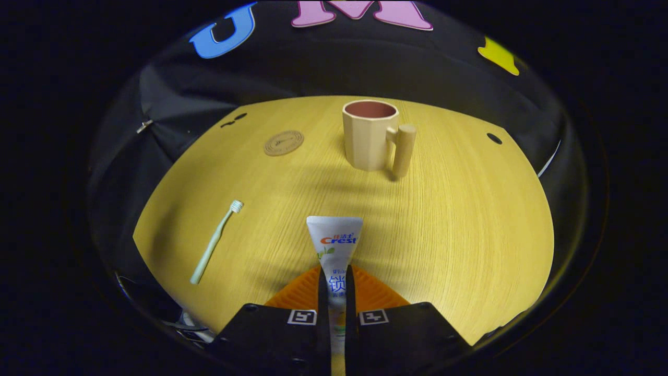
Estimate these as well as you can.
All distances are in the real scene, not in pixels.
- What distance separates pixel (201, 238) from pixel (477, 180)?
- 48.9 cm.
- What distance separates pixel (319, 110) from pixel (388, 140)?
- 30.1 cm.
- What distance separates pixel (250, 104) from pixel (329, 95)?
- 37.4 cm.
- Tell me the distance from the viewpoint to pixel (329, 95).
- 48.7 cm.
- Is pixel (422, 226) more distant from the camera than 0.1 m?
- Yes.
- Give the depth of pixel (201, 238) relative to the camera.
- 20.8 cm.
